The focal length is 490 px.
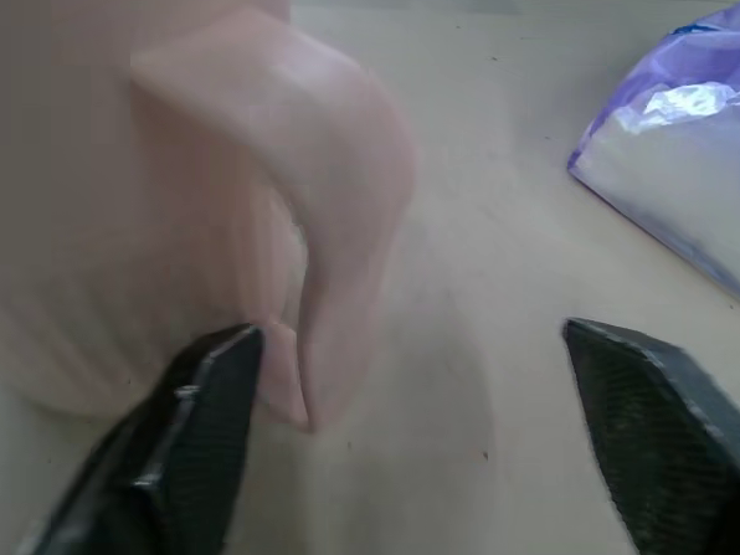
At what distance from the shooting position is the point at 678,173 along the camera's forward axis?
143mm

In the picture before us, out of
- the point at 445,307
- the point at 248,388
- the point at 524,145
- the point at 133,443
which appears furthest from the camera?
the point at 524,145

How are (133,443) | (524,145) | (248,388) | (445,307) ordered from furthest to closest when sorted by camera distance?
(524,145)
(445,307)
(248,388)
(133,443)

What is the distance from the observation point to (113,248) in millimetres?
70

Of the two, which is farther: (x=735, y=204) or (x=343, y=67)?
(x=735, y=204)

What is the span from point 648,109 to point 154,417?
0.161 meters

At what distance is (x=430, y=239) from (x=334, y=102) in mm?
81

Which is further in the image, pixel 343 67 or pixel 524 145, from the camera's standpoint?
pixel 524 145

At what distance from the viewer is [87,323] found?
78 millimetres

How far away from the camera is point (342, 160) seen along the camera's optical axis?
0.066m

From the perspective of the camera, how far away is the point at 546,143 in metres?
0.176

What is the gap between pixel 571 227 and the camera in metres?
0.152

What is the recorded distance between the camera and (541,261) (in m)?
0.141

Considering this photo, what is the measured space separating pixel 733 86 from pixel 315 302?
5.70 inches

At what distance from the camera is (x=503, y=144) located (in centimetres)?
17.2

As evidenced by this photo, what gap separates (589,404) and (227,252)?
7.0cm

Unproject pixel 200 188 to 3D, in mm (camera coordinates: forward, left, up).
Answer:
(67, 23, 12)

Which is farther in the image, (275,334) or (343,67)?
(275,334)

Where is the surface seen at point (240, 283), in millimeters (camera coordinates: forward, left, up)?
(87, 23, -1)

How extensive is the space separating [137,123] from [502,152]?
13.5 centimetres

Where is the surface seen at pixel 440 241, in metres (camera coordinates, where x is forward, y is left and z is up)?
(0.142, -0.020, 0.010)

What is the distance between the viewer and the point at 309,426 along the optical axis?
103 millimetres

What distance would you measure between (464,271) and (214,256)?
0.076 meters
